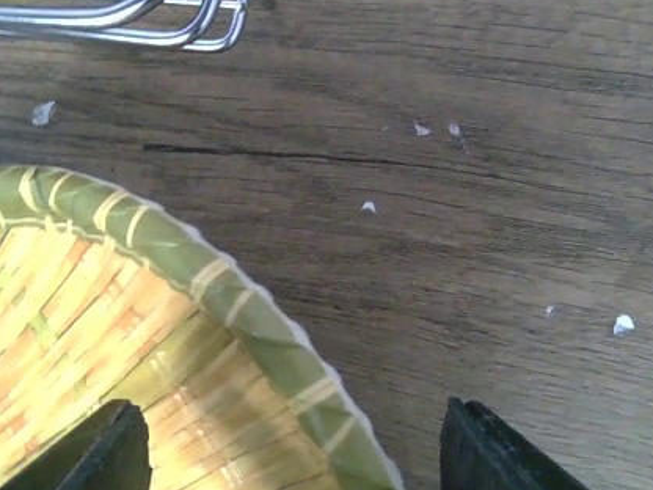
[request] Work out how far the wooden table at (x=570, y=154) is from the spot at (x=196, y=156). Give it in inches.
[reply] 4.0
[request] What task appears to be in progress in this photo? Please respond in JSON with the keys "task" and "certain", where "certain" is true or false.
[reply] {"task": "possibly clearing small pale fragments from the surface", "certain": false}
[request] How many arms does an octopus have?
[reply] An octopus has eight arms.
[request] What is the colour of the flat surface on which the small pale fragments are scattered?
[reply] The surface is greyish brown.
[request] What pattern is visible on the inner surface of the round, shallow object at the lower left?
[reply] A woven pattern
